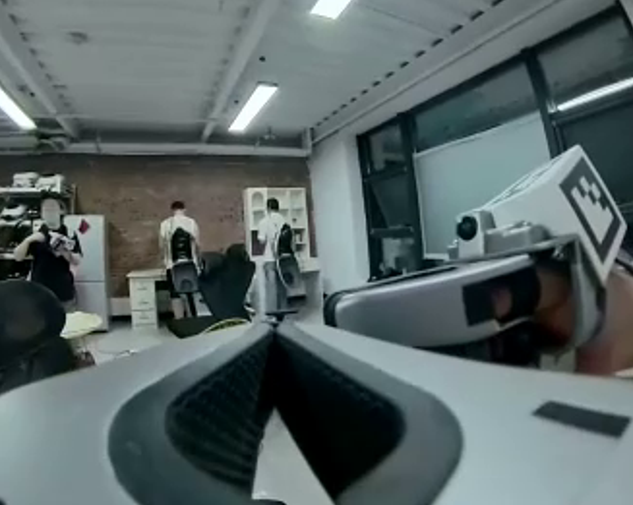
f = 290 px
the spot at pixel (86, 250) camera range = 298 centimeters
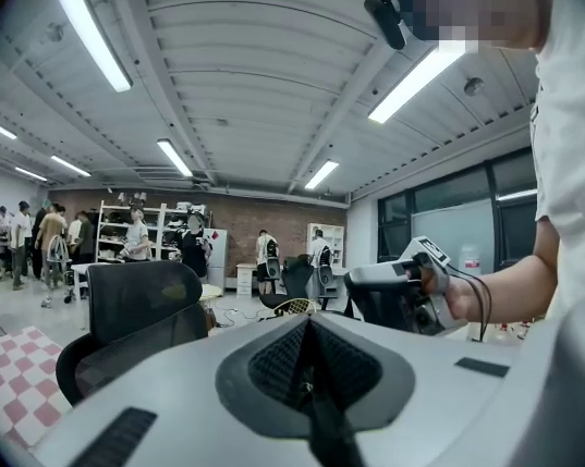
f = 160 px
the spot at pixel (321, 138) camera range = 209 centimeters
